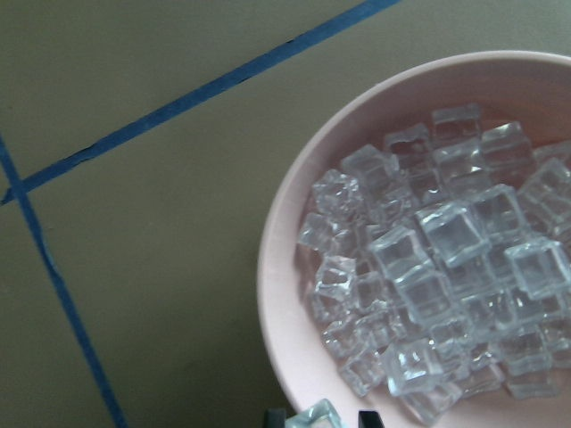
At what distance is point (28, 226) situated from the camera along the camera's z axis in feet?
1.028

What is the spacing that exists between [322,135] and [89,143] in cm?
20.2

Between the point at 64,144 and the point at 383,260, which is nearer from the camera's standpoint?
the point at 383,260

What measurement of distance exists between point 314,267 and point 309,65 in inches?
5.36

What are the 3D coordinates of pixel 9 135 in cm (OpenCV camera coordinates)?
(-21.0, -5.9, 31.2)

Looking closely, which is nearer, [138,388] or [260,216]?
[260,216]

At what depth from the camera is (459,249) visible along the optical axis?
213mm

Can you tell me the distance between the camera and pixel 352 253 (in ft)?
0.740

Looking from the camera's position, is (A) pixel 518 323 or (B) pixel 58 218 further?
(B) pixel 58 218

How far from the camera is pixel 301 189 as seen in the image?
0.202 meters

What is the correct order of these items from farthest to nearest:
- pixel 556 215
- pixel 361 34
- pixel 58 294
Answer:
1. pixel 58 294
2. pixel 361 34
3. pixel 556 215

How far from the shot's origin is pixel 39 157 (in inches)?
12.16

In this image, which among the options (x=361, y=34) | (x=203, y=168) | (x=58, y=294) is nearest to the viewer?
(x=361, y=34)

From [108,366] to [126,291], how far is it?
0.196ft

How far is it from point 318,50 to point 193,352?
0.751 ft

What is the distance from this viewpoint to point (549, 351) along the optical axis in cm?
21.4

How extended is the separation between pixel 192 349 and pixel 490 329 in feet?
0.648

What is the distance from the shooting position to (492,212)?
0.210m

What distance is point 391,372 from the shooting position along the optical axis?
0.737 feet

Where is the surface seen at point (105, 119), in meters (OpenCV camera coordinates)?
(-0.131, -0.067, 0.299)

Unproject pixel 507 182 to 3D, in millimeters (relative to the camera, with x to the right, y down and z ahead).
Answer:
(112, -15, 210)

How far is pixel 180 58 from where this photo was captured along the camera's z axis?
28.8 centimetres

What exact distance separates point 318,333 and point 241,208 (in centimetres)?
10.2
